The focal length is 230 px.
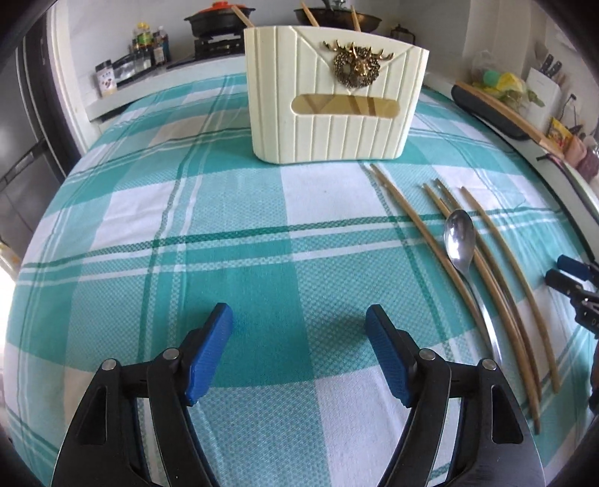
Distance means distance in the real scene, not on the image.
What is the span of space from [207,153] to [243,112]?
119 millimetres

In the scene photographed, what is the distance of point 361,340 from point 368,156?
17.2 cm

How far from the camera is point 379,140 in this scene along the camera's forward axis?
7.59 inches

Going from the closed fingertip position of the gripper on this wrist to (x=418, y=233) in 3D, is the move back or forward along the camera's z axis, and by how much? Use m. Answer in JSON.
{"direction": "forward", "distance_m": 0.027}

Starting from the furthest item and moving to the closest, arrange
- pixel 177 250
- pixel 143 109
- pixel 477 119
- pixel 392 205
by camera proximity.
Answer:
pixel 477 119
pixel 143 109
pixel 392 205
pixel 177 250

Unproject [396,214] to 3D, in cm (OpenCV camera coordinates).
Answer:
(7.8, -2.7, 17.0)

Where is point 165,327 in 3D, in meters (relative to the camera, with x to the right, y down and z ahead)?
(-0.076, 0.045, 0.112)

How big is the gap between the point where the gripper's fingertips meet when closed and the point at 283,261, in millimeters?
30

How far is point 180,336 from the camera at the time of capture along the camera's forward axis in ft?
0.360

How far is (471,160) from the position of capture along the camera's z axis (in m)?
0.240

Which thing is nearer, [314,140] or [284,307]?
[284,307]

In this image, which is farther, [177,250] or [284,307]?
[177,250]

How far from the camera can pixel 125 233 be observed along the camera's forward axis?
0.498ft

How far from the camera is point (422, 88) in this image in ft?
1.608

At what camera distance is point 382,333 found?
90 mm

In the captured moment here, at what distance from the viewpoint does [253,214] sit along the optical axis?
0.542 feet

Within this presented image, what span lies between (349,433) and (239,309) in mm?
88

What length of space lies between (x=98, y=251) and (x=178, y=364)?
149 millimetres

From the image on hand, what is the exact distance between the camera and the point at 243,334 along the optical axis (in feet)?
0.374

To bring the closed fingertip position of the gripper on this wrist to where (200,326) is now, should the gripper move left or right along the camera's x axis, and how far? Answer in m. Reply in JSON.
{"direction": "left", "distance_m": 0.053}

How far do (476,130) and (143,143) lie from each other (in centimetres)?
60.7

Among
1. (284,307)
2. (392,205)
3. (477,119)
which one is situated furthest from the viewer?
(477,119)

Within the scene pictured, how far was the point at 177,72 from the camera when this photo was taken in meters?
0.389

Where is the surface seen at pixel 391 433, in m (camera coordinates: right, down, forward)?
(0.047, 0.093, 0.081)

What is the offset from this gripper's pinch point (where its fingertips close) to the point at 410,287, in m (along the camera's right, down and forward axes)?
(0.071, -0.010, 0.000)

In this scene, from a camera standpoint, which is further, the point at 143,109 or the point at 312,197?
the point at 143,109

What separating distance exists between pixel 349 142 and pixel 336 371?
182 millimetres
